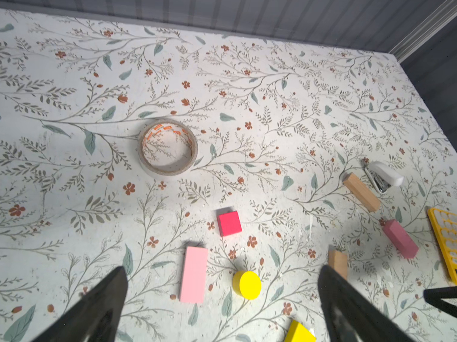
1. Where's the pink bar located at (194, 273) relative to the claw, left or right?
For the pink bar located at (194, 273), it's left.
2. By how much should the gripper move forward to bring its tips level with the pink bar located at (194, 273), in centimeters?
Roughly 11.2cm.
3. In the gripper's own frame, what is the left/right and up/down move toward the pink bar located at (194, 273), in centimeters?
You'd move 3.4cm left and 14.9cm down.
